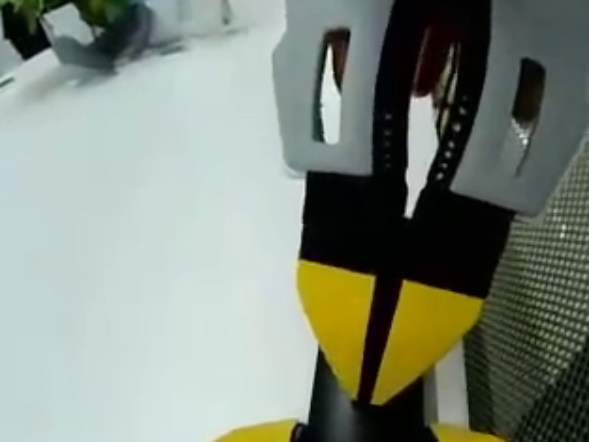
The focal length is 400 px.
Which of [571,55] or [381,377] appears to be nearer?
[571,55]

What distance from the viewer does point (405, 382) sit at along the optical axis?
0.096 meters

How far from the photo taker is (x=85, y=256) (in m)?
0.215

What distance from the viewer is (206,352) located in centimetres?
15.7

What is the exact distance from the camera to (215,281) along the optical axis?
18.8cm

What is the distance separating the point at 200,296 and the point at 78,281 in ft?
0.266

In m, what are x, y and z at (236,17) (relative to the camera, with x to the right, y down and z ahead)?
(-0.136, -0.415, 0.743)

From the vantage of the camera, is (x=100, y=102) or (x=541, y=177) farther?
(x=100, y=102)

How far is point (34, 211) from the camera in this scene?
0.265m

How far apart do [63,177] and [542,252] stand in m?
0.351

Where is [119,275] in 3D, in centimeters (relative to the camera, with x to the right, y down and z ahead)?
(-9.5, 2.8, 19.9)

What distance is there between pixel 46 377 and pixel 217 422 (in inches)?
3.66

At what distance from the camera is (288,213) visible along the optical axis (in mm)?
220

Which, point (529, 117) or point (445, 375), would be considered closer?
point (529, 117)

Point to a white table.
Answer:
(31,309)

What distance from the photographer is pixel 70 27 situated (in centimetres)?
54.3

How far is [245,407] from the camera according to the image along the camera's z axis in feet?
0.447

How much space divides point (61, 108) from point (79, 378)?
433 millimetres
